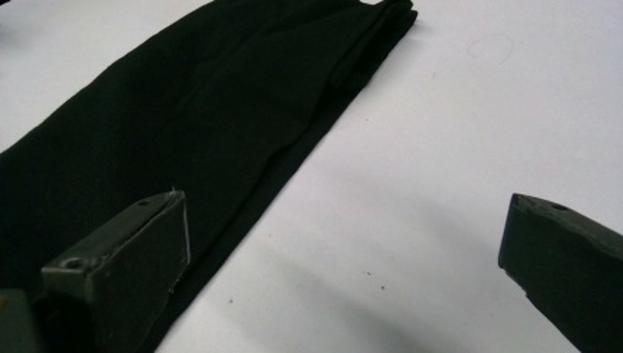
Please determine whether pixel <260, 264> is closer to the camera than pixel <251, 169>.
yes
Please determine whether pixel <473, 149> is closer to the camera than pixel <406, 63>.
yes
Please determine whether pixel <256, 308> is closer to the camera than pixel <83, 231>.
yes
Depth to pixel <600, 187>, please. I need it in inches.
6.0
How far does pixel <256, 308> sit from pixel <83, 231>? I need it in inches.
4.8
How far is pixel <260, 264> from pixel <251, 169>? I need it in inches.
2.4
